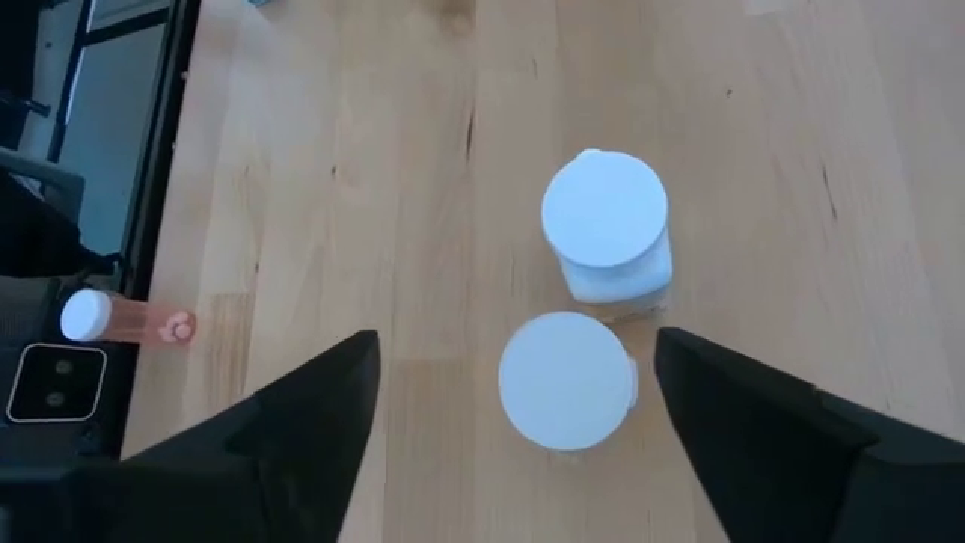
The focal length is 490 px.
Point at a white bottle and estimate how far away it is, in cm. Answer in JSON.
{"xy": [605, 198], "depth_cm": 15.2}
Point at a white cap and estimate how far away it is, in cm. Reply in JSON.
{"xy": [567, 367], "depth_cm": 16.1}
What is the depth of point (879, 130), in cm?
20.6
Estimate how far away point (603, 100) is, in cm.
25.1
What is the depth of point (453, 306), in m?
0.250
